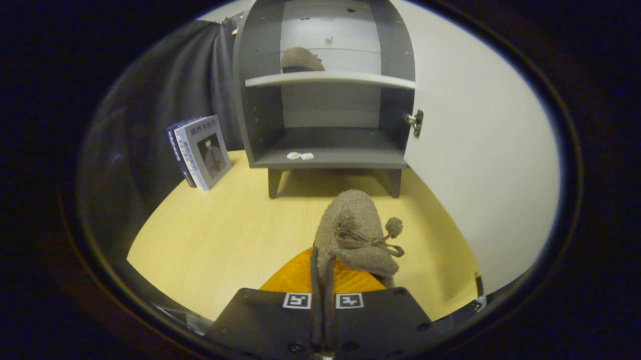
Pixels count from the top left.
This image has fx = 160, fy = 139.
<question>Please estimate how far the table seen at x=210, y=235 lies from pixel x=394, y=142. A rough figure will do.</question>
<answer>It's about 566 millimetres.</answer>
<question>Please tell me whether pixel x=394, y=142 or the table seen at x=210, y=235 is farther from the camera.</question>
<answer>The farther one is pixel x=394, y=142.</answer>
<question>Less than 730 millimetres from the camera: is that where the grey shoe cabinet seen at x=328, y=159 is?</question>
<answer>yes</answer>
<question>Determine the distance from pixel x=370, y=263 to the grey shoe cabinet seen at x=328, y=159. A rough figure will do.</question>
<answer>Somewhere around 265 millimetres.</answer>
